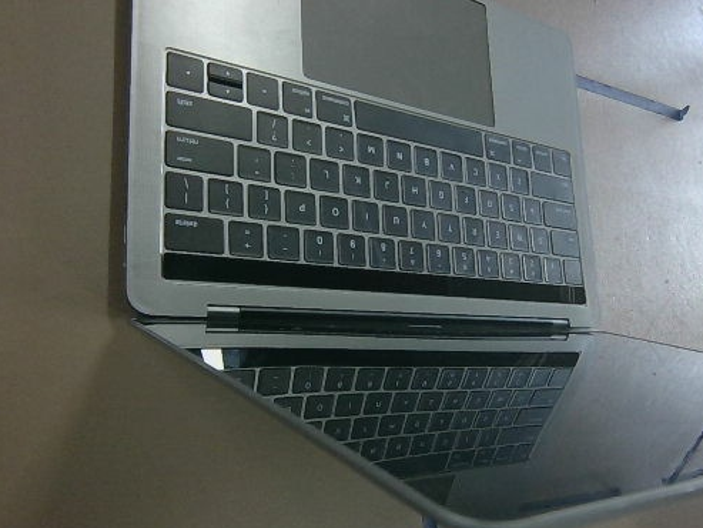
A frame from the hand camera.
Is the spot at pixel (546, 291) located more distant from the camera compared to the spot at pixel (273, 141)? yes
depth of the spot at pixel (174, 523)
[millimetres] 274 mm
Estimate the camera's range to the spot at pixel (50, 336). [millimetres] 263 mm
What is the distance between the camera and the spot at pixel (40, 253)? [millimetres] 267 mm
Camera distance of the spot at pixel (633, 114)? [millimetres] 521 mm
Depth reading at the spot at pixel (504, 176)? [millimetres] 411 mm
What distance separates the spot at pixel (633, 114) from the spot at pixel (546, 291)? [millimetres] 202 mm
